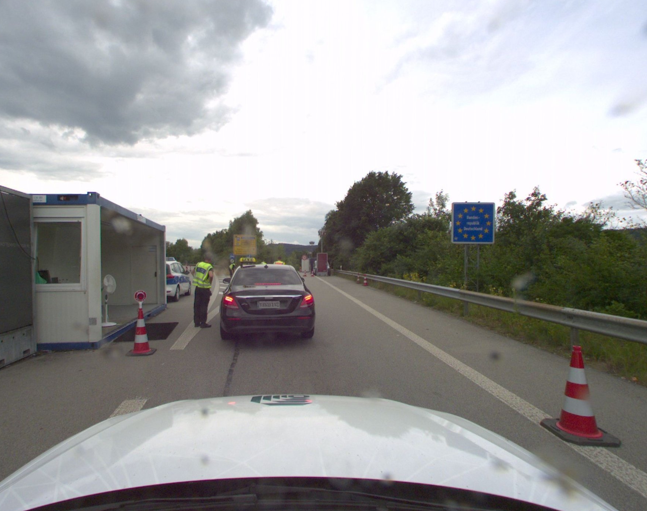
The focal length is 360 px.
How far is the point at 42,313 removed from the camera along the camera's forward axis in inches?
226

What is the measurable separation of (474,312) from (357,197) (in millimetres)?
33092

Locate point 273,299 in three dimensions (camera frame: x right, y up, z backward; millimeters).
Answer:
(-913, -758, -6233)

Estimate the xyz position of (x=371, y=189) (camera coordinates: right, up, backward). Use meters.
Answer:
(5.34, 7.66, -43.52)

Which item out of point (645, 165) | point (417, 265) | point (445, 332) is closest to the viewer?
point (445, 332)

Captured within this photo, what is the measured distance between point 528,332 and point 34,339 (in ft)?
29.4

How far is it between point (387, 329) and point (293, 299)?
2.86 m

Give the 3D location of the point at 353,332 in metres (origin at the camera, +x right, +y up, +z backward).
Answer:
(0.58, -1.60, -7.68)

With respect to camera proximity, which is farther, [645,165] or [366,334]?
[645,165]

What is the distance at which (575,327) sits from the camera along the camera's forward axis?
6443mm

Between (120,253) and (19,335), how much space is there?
6423 millimetres

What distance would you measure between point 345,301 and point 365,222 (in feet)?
92.4

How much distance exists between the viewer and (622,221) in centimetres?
1423

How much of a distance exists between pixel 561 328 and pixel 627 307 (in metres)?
2.87

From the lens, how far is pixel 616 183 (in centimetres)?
1154

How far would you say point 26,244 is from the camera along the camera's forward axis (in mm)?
5364

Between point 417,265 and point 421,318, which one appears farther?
point 417,265

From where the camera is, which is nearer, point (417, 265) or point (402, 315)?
point (402, 315)

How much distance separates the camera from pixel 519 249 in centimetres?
1412

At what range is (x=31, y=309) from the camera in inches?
220

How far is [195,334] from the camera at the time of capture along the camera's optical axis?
7235 millimetres

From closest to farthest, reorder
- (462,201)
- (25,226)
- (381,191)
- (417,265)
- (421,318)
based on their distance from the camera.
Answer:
(25,226) < (421,318) < (462,201) < (417,265) < (381,191)

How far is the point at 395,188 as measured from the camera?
4412 cm
